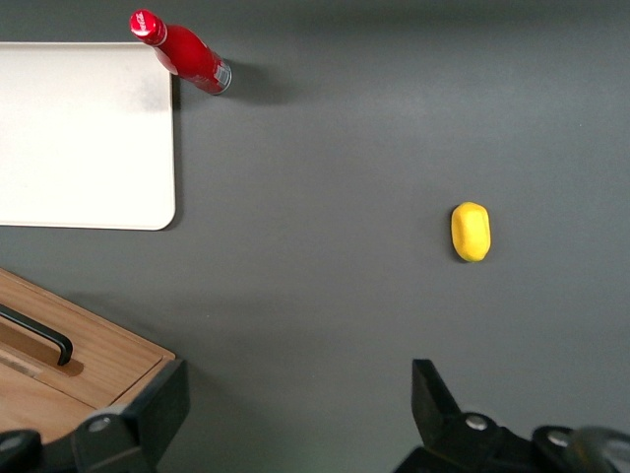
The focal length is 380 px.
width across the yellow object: 47 mm
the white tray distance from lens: 557 mm
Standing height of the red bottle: 171 mm
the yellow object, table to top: 46 mm
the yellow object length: 82 mm
